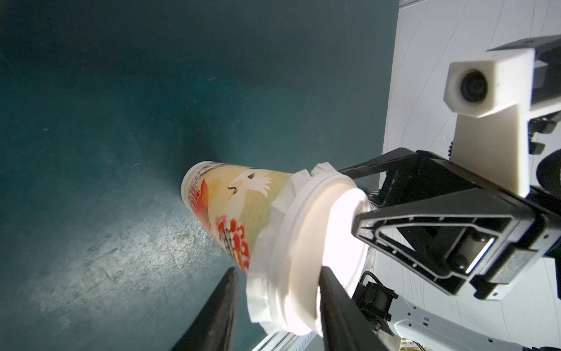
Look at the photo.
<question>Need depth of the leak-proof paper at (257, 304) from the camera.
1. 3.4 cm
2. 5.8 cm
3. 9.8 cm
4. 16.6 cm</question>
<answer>3</answer>
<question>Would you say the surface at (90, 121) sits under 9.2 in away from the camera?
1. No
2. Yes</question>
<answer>2</answer>
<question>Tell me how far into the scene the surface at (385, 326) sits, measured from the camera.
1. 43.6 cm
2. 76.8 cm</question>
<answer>1</answer>
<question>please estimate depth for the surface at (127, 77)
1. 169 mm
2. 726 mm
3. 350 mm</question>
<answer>1</answer>
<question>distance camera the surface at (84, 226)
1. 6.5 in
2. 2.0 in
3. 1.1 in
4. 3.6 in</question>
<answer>1</answer>
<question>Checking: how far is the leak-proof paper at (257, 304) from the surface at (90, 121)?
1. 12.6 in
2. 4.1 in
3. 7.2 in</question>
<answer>3</answer>
